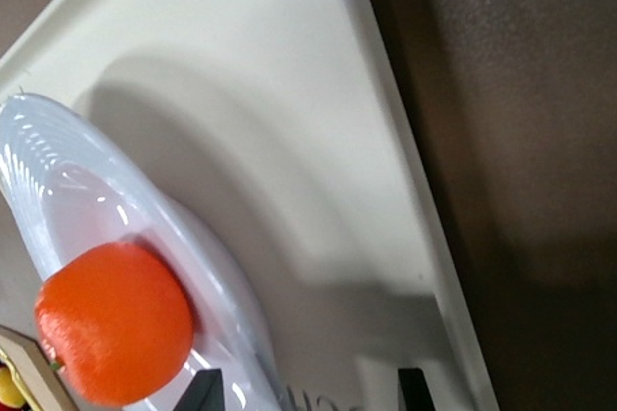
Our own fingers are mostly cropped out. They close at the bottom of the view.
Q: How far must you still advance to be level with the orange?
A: 0.054 m
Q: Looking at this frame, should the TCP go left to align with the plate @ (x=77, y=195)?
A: yes
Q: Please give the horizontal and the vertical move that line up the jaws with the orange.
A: 0.084 m left and 0.006 m up
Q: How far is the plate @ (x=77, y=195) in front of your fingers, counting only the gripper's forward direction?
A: 0.080 m
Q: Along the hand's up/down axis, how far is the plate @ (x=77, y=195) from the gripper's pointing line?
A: 0.054 m up
